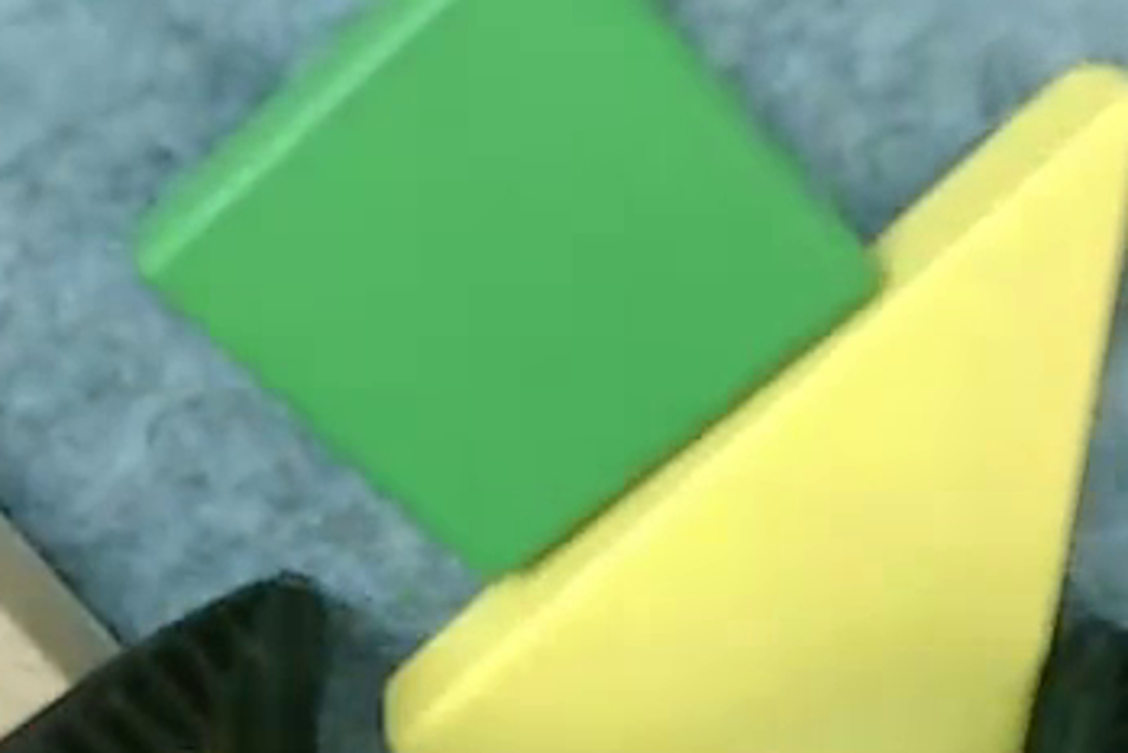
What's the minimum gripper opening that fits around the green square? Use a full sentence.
The green square has a width of 3.5 cm.
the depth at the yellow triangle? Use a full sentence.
From where the picture was taken, the yellow triangle is about 10.5 cm away.
